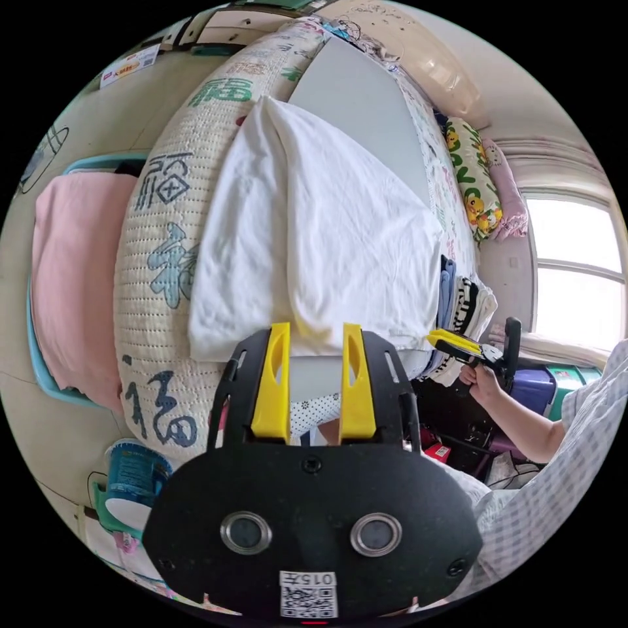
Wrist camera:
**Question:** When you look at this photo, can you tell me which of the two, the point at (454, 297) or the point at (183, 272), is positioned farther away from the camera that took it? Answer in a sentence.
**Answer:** Ranking the point at (454, 297) and the point at (183, 272) by depth, the farther comes out as the point at (454, 297).

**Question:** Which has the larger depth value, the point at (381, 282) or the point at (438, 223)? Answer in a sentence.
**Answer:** Ranking the point at (381, 282) and the point at (438, 223) by depth, the farther comes out as the point at (438, 223).

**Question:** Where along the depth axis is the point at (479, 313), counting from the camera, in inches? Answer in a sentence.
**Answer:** The distance between the camera and the point at (479, 313) comes out to 23.7 in.

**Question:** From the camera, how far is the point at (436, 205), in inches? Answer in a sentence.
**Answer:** The camera sees the point at (436, 205) at a depth of 25.5 in.

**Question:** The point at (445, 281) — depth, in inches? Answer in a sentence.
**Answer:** Seen from the camera, the point at (445, 281) lies at a depth of 25.7 in.

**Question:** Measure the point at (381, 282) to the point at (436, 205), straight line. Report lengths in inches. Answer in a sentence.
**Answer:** From the point at (381, 282) to the point at (436, 205) it is 27.6 in.

